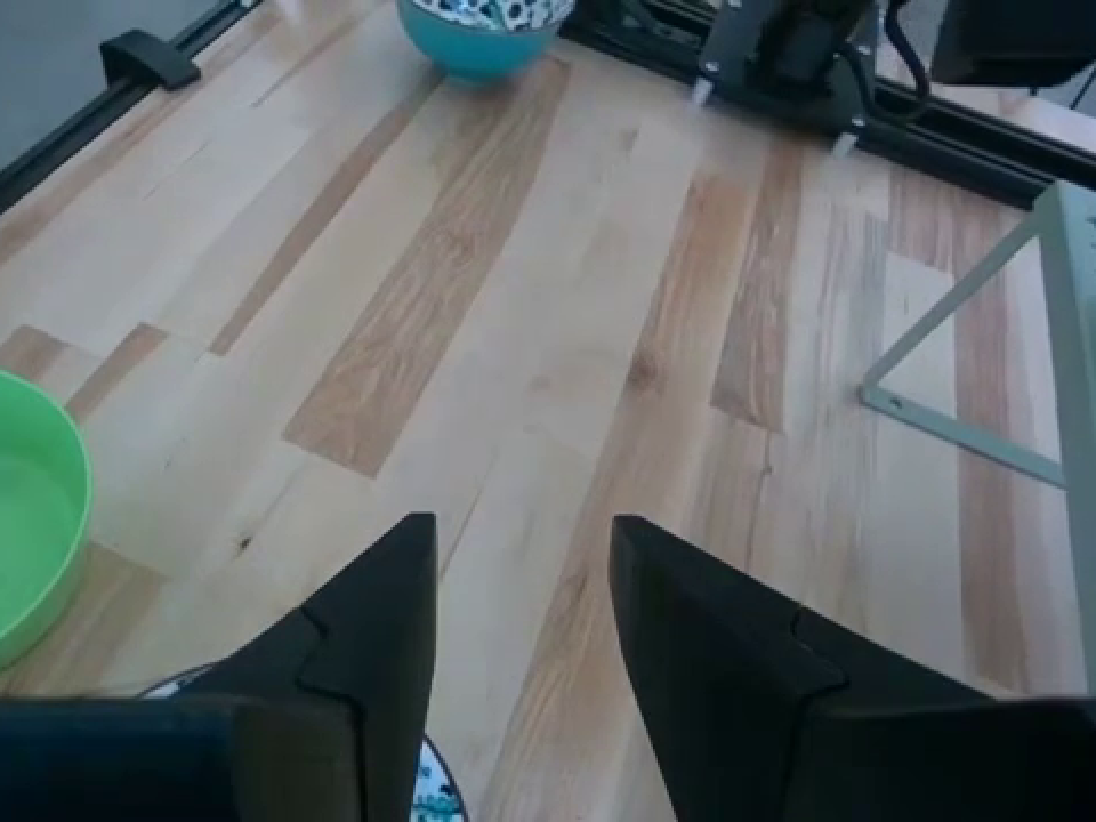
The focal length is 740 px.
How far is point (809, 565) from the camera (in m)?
0.33
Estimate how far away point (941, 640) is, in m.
0.32
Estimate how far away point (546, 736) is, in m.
0.27
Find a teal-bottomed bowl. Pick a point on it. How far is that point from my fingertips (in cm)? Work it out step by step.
Where the fingertips would meet: at (521, 544), depth ≈ 10.9 cm
Teal-bottomed bowl: at (482, 55), depth ≈ 45.5 cm
Ahead = object depth - fingertip depth = 45.5 - 10.9 = 34.6 cm
Right of the fingertips ≈ 1.0 cm
Down from the fingertips ≈ -24.2 cm
Straight-line distance = √(ahead² + right² + down²) = √(34.6² + 1.0² + (-24.2)²) = 42.2 cm
